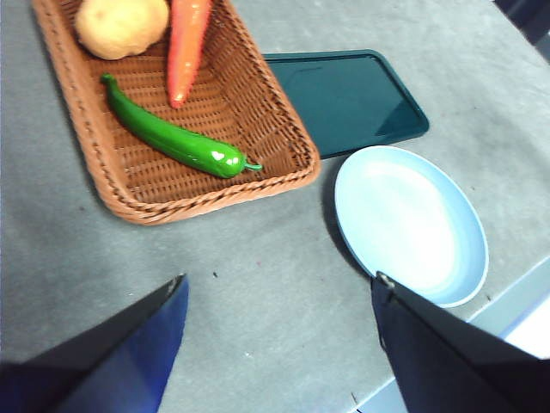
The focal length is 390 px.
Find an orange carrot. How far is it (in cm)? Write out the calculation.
Location: (186, 44)
Opposite edges: (168, 52), (201, 54)
Apparent size = √((201 − 168)² + (54 − 52)²) = 33 px
True size ≈ 3.3 cm
Distance from the camera = focal length × true size / apparent size = 390 × 3.3 / 33 = 39.0 cm
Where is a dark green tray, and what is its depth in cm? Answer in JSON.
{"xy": [344, 98], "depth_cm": 53.5}
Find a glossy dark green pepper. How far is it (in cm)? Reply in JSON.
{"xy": [173, 134], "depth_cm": 34.9}
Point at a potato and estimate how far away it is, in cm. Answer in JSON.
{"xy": [121, 22], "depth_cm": 36.8}
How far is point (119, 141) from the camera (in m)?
0.36
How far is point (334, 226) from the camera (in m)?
0.42
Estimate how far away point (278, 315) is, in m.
0.35
